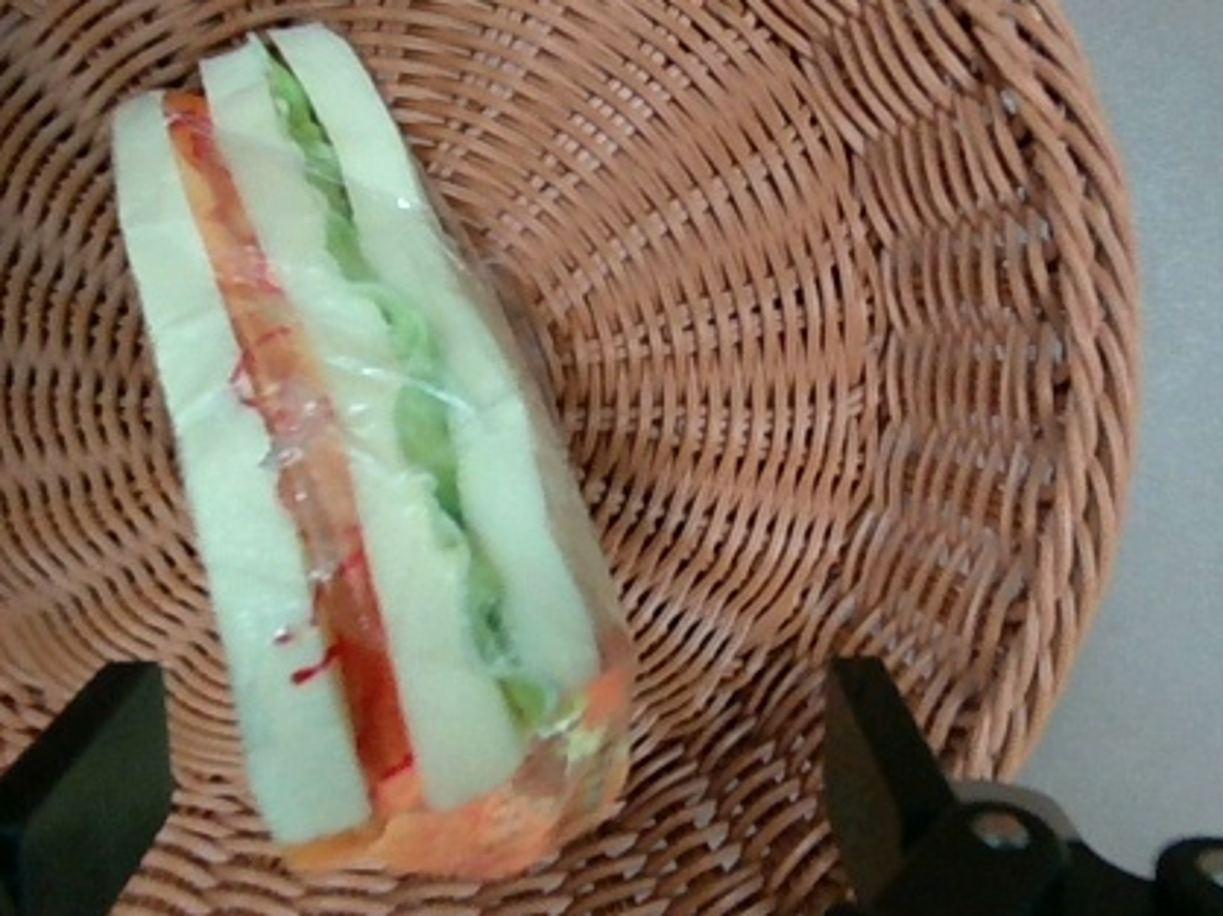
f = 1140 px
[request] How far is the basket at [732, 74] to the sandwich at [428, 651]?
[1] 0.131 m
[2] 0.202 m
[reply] [1] 0.131 m
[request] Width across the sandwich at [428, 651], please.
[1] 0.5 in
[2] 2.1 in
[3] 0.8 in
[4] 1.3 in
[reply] [2] 2.1 in
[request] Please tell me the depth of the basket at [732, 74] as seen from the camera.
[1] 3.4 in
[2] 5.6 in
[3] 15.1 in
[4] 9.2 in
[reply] [4] 9.2 in
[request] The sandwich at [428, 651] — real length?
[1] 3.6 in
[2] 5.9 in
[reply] [2] 5.9 in
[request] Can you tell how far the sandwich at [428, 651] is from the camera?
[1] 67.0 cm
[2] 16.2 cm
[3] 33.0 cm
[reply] [2] 16.2 cm
